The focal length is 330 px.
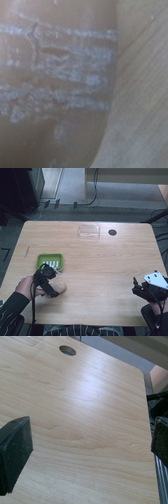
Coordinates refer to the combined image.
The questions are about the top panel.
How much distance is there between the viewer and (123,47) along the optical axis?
5.65 inches

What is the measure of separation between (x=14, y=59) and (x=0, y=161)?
3.4 cm

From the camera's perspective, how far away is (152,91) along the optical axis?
149mm

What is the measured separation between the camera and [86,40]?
0.111 m

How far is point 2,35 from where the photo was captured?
102 mm

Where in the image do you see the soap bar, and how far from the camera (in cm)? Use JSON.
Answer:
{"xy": [34, 61], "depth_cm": 10.5}

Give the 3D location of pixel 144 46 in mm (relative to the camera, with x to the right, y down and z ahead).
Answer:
(24, -16, 146)

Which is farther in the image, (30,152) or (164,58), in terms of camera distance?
(164,58)

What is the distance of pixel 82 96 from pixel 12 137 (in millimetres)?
27

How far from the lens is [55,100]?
108 mm

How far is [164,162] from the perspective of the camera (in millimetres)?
155

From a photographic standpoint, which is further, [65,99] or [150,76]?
[150,76]

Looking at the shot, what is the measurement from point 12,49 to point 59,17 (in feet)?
0.060

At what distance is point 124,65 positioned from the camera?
144mm

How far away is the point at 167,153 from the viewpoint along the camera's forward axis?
6.08 inches

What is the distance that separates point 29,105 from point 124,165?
0.204 ft

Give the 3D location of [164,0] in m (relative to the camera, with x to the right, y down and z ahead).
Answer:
(0.032, -0.034, 0.147)

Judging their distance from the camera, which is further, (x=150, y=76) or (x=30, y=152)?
(x=150, y=76)
